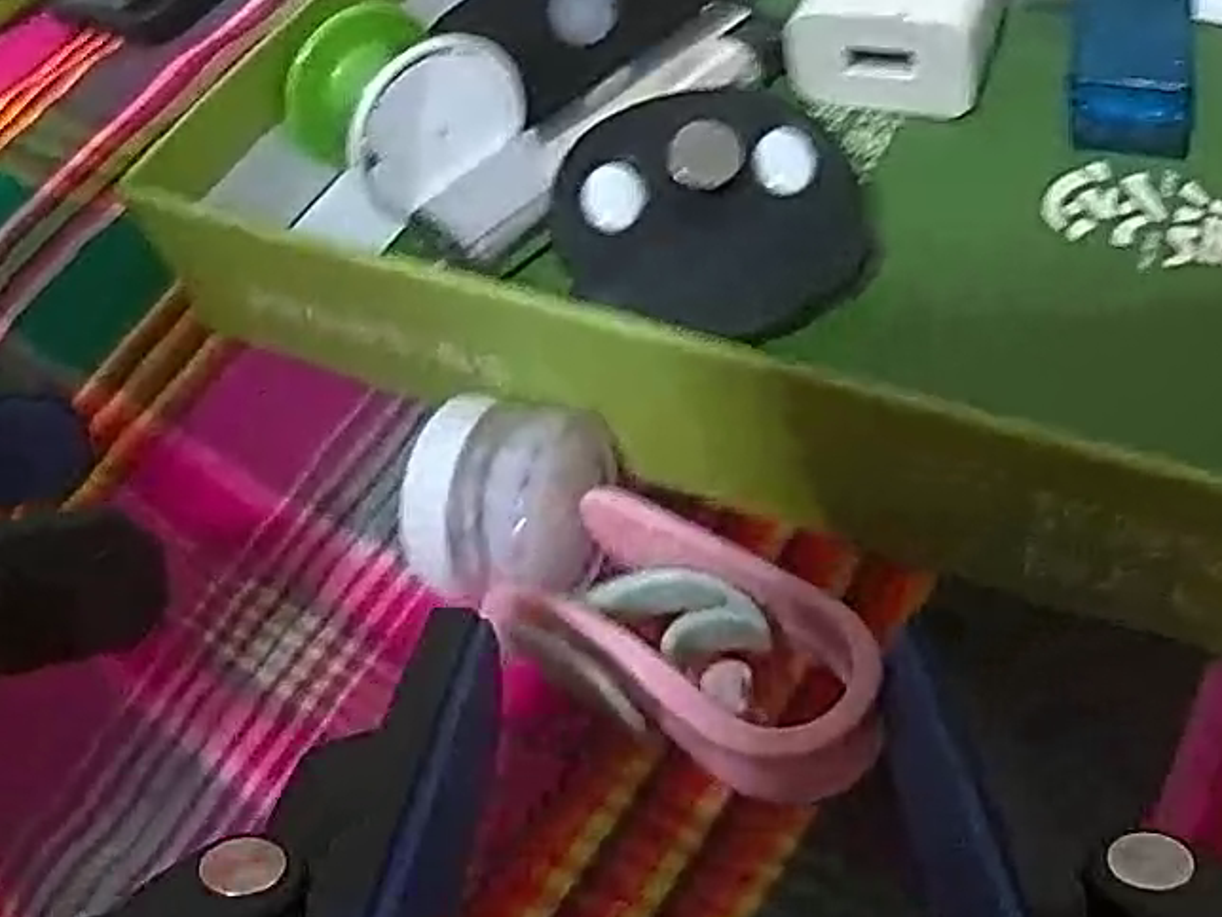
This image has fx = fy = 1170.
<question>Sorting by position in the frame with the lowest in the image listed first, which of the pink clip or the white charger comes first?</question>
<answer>the pink clip</answer>
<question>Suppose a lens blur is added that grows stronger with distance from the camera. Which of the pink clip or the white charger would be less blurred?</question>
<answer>the pink clip</answer>
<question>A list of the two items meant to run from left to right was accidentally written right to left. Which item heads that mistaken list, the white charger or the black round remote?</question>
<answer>the white charger</answer>
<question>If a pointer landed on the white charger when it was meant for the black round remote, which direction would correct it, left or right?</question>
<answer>left</answer>
